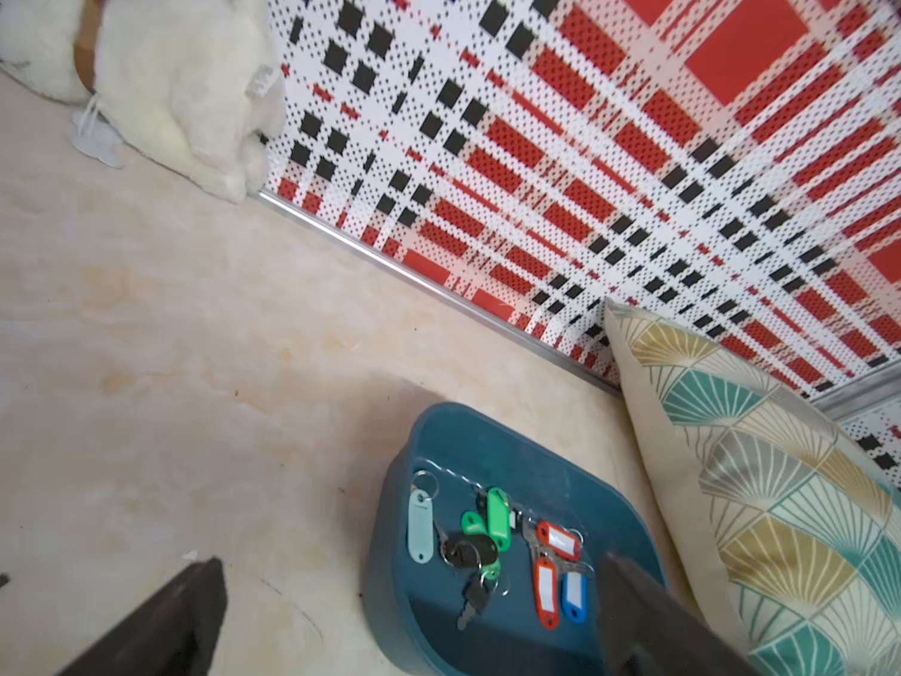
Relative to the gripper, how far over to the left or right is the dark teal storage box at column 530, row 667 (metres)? 0.090 to the right
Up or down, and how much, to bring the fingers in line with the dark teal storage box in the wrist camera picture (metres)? 0.235 down
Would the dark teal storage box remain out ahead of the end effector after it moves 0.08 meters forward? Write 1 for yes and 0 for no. 1
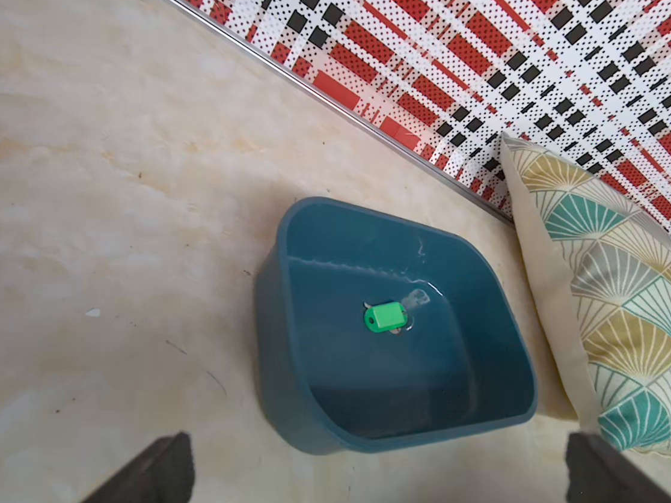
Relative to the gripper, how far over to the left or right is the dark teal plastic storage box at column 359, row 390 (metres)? 0.012 to the left
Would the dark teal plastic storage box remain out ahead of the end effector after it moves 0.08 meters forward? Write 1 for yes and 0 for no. 1
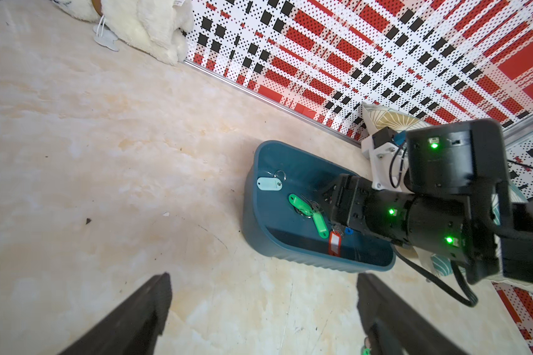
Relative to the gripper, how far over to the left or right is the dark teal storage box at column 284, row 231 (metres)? 0.036 to the right
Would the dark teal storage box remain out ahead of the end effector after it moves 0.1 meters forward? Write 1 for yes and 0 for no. 1
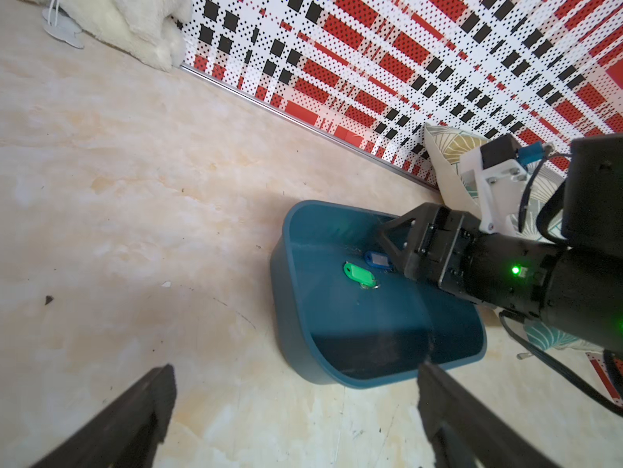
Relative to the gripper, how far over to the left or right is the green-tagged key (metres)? 0.078 to the right
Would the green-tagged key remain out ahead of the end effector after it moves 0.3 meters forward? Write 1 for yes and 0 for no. 0
